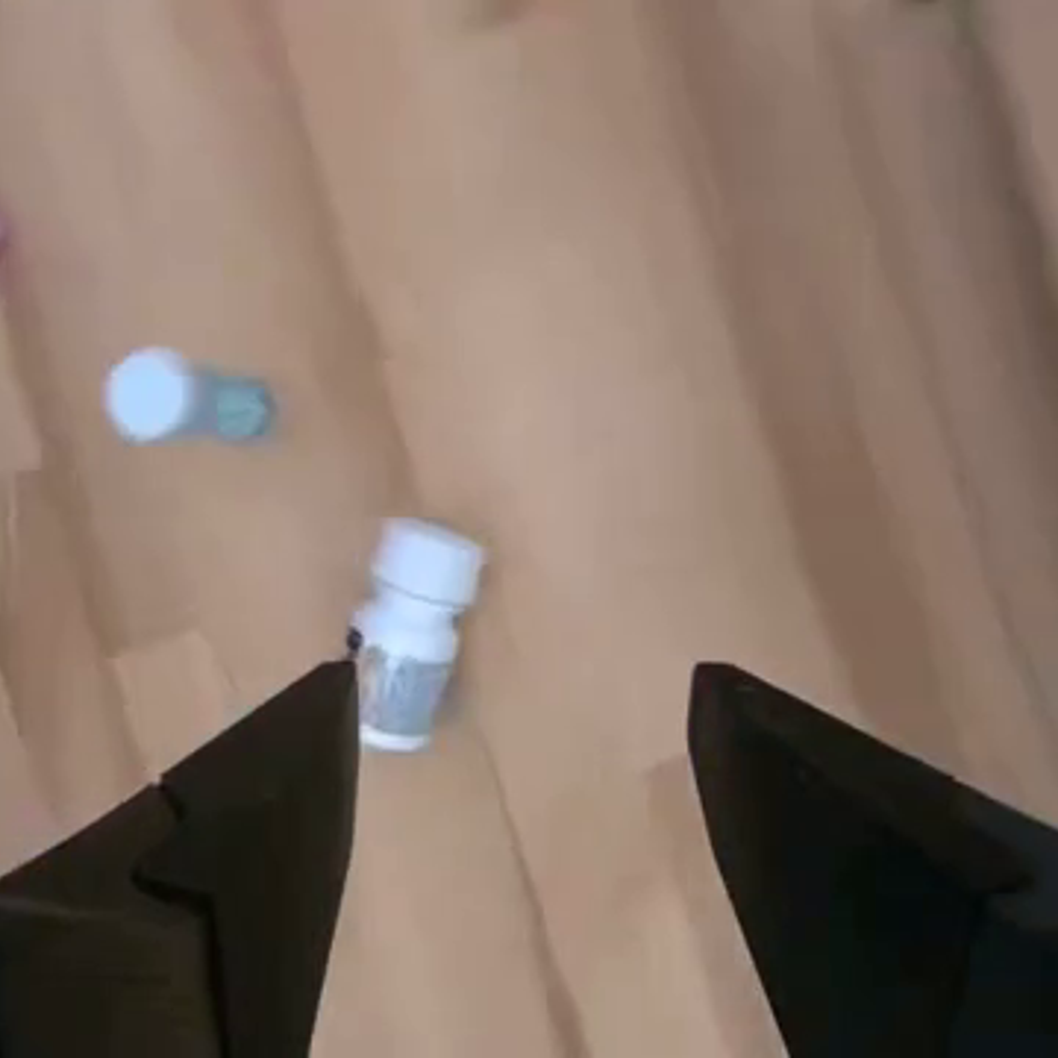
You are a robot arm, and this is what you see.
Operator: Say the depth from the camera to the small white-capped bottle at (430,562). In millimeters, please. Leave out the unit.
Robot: 288
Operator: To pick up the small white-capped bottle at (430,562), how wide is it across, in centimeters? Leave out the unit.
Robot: 3.4
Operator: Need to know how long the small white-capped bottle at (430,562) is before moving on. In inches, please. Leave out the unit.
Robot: 2.9
